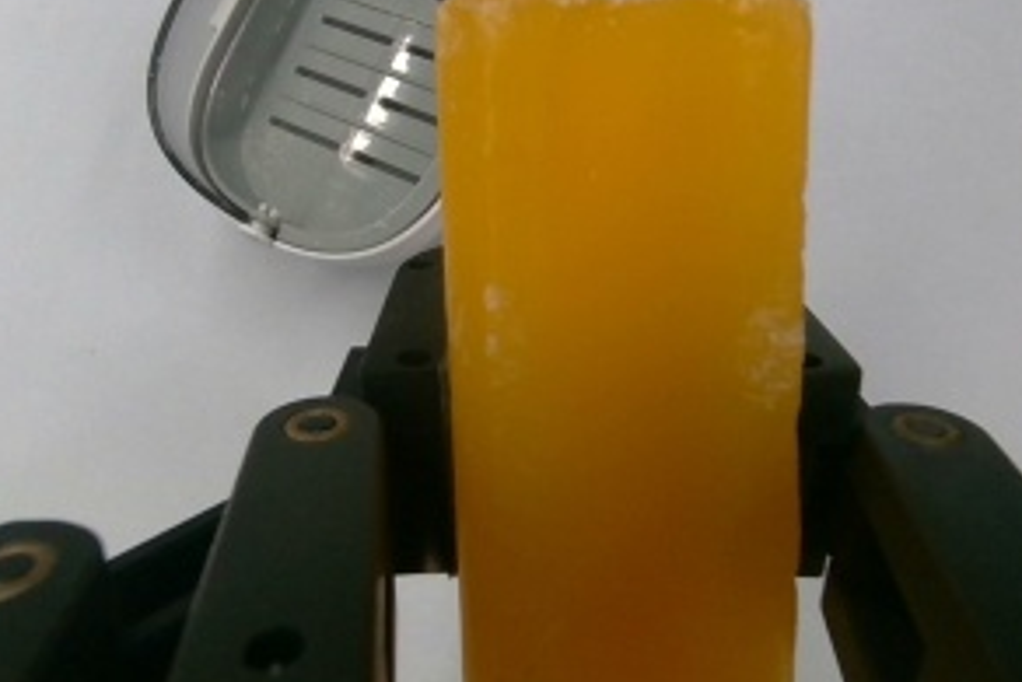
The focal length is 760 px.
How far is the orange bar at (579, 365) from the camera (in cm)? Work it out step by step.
Actual size ≈ 3.4 cm
Opposite edges: (453, 365), (799, 365)
Apparent size = 799 - 453 = 346 px
Depth = focal length · actual size / apparent size = 760 · 3.4 / 346 = 7.5 cm
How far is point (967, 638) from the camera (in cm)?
5.3
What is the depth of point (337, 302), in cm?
24.0
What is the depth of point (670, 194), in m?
0.070
